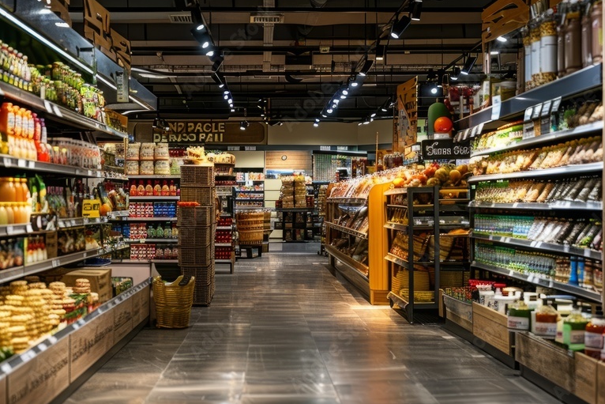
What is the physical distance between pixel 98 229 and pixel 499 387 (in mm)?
3972

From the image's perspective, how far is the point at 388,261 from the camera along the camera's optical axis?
9447 millimetres

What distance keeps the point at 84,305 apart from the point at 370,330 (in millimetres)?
3363

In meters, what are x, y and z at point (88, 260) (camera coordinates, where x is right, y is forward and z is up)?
(-2.20, 6.71, -0.60)

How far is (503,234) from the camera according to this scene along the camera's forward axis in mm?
6347

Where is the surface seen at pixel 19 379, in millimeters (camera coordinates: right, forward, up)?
(-1548, 3545, -972)

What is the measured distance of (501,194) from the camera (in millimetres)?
6482

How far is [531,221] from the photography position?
5789 millimetres

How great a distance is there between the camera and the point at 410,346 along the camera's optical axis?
645 centimetres

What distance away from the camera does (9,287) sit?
4.35 meters

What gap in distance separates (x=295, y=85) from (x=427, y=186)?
14.1 m

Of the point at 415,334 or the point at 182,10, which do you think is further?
the point at 182,10

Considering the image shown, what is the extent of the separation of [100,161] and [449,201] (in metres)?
4.05

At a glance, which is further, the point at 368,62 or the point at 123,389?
the point at 368,62

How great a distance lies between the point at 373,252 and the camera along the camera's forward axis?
9417 mm

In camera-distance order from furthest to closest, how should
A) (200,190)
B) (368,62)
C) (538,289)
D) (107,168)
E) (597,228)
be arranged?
(368,62) → (200,190) → (107,168) → (538,289) → (597,228)

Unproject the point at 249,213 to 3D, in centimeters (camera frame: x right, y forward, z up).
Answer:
(-151, 1868, -31)

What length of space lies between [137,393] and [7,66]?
2377 mm

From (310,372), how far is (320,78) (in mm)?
14948

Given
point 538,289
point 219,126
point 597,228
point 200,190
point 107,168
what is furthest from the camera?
point 219,126

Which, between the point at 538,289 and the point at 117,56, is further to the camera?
the point at 117,56

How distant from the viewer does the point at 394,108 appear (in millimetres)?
13585

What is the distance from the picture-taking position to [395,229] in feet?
29.3
